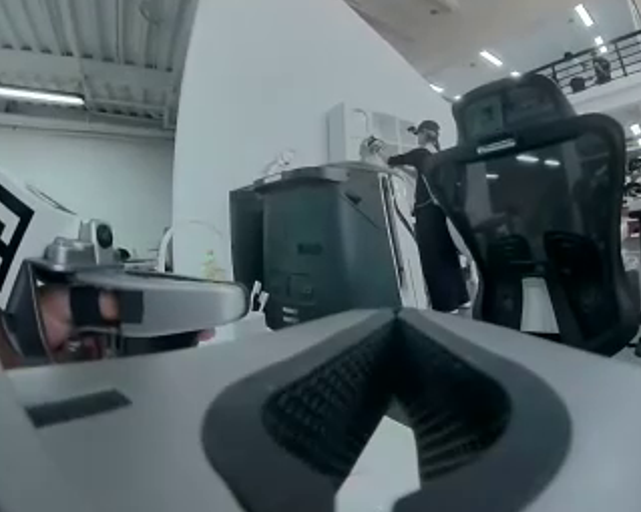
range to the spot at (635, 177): 10 feet.
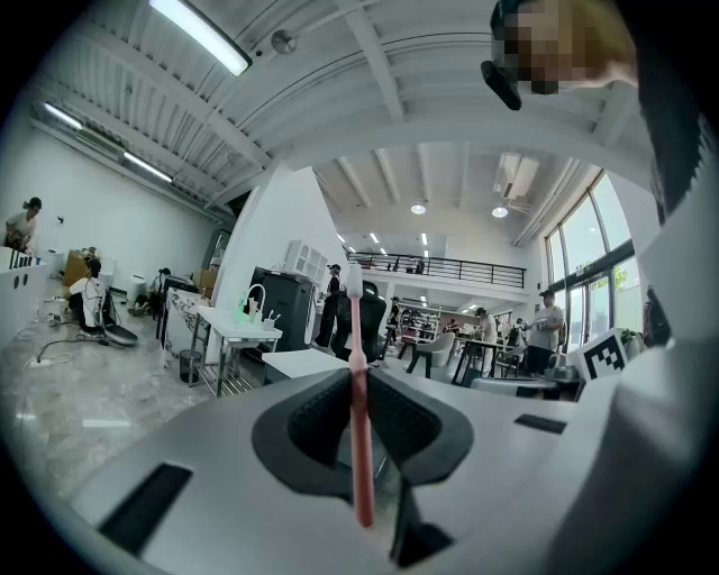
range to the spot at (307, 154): 5 feet.
